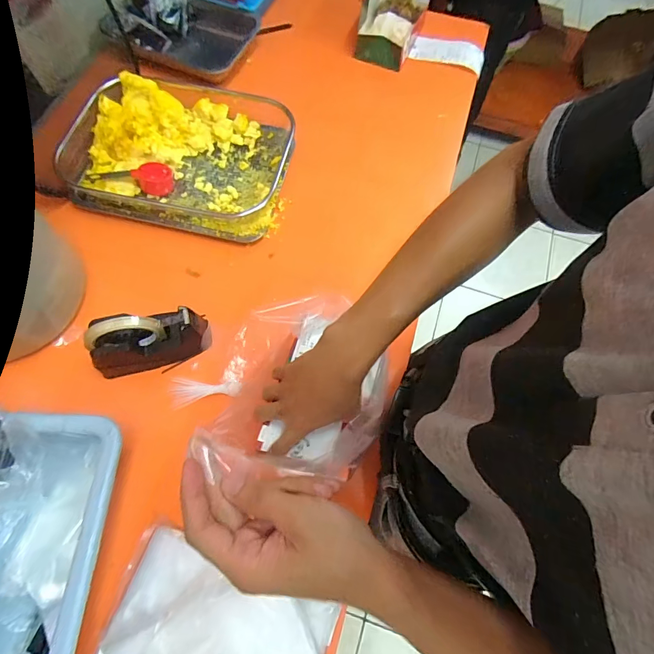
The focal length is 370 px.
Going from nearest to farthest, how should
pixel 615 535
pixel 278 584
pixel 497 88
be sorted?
1. pixel 615 535
2. pixel 278 584
3. pixel 497 88

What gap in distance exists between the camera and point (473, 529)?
25.9 cm

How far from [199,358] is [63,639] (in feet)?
1.087

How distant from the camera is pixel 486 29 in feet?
2.820

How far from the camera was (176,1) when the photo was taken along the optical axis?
0.798 meters

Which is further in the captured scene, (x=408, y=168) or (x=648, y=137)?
(x=408, y=168)

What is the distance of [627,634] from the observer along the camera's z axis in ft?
0.489

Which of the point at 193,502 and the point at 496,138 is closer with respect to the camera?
the point at 193,502

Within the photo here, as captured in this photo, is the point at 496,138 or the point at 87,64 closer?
the point at 87,64

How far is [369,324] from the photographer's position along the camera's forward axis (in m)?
0.338

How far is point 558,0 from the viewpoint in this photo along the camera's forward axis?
189.2 cm

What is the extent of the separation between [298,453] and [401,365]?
0.651 feet

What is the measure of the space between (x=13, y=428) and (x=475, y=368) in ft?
1.640

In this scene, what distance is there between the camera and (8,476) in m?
0.403

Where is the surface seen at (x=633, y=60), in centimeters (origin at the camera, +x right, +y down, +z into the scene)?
(136.5, -118.4, 166.5)

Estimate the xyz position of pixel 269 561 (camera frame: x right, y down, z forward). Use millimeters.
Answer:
(-35, 142, 227)

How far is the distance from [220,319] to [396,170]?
0.489m

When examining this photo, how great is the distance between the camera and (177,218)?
2.095 feet

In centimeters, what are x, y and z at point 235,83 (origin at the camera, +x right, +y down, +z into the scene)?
(-19.2, -51.3, 78.8)

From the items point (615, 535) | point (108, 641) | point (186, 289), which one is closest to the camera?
point (615, 535)

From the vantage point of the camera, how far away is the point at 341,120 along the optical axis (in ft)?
2.666

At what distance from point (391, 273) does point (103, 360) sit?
1.325 feet

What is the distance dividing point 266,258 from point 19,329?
1.211 ft
